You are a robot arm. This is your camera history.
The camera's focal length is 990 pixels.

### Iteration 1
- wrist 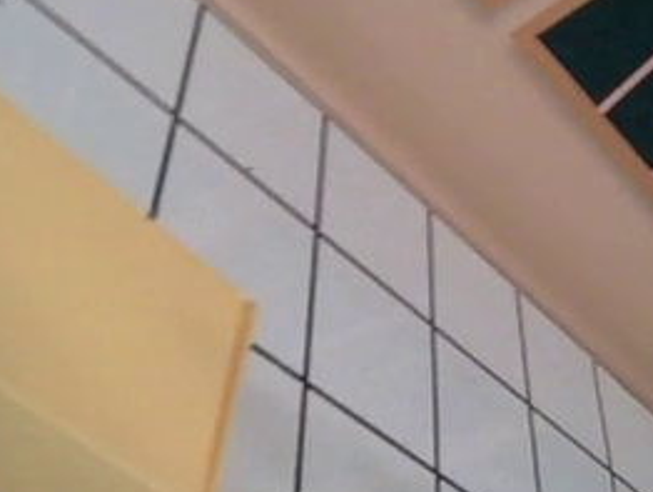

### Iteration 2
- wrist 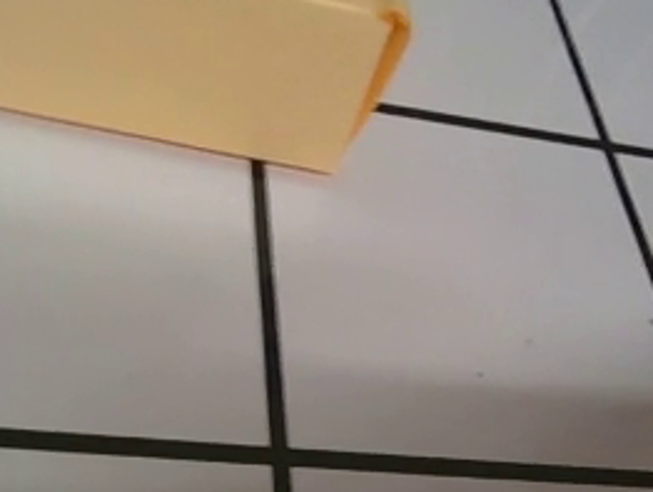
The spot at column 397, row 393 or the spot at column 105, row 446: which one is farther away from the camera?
spot at column 397, row 393
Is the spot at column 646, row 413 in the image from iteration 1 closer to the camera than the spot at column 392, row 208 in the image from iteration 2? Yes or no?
No
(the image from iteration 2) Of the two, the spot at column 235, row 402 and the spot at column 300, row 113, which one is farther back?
spot at column 300, row 113
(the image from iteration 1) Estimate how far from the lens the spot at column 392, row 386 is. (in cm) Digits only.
51.2
